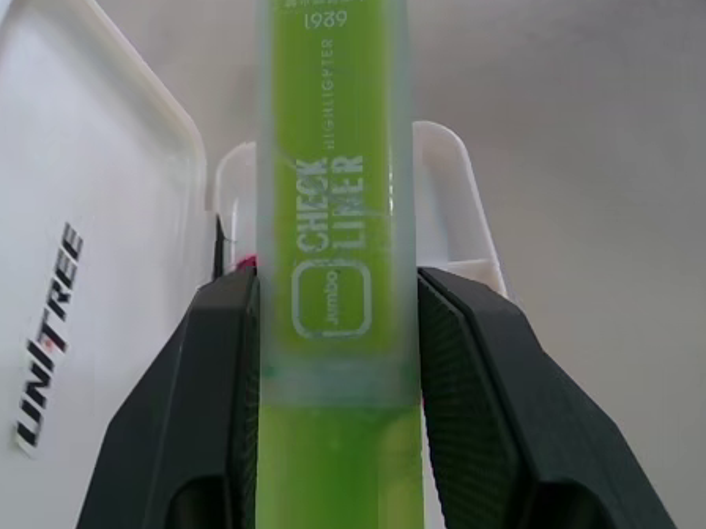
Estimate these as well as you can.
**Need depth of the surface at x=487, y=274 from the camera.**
19.2 cm.

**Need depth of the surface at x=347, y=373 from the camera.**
9.0 cm.

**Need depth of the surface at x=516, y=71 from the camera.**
28.4 cm.

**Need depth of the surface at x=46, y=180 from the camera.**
14.1 cm.

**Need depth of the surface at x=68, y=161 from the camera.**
15.1 cm.

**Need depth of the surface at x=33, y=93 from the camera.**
14.4 cm.

